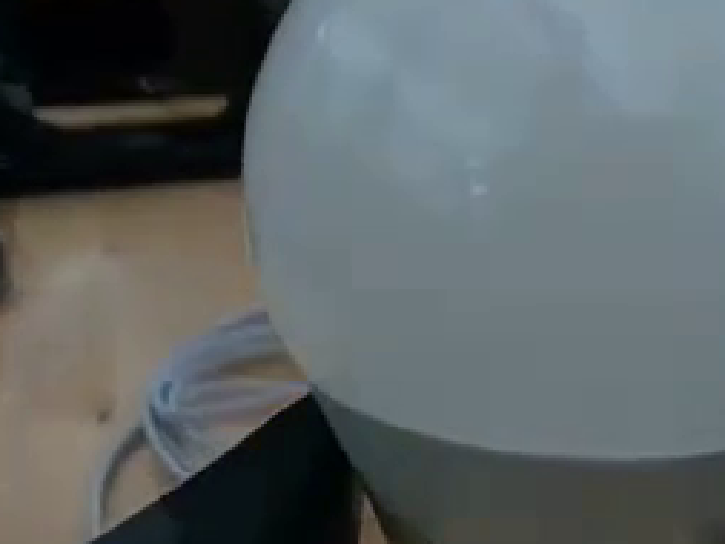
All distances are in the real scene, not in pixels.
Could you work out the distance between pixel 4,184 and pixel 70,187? 3.4 cm or so.
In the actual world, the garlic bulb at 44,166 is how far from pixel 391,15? I can't answer that: there isn't a garlic bulb in the photo.
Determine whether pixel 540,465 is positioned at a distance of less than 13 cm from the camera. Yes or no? yes
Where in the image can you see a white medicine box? There isn't a white medicine box in this view.
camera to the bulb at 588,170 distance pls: The depth is 6.3 cm.
